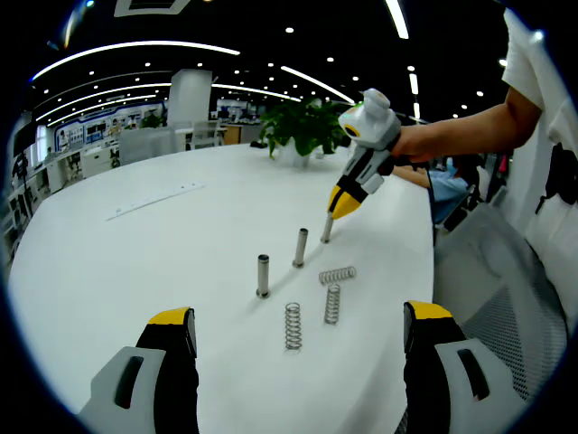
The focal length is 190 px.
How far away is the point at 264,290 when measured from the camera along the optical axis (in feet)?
0.68

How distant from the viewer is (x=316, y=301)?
22.0 centimetres

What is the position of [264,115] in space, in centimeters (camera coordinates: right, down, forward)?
(-15.3, -49.7, 80.4)

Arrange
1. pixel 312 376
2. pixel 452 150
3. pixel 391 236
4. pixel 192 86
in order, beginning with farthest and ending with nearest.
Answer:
pixel 192 86 → pixel 391 236 → pixel 452 150 → pixel 312 376

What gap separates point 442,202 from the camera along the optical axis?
856 millimetres

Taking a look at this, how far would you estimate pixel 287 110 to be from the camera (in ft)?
2.20

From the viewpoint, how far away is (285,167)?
2.455 feet

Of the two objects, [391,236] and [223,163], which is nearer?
[391,236]

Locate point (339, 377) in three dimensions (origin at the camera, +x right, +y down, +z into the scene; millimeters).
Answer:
(41, 150, 133)

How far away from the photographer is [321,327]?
18.7cm

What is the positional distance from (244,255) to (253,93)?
6.86 m

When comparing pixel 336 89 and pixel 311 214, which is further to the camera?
pixel 336 89

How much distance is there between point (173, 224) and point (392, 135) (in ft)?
1.33

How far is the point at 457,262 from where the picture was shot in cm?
27.1

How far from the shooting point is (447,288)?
252mm

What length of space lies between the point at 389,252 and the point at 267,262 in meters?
0.25

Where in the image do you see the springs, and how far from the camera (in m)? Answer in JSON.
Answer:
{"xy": [293, 326], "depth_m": 0.184}

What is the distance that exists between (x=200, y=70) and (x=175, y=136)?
15.886 feet
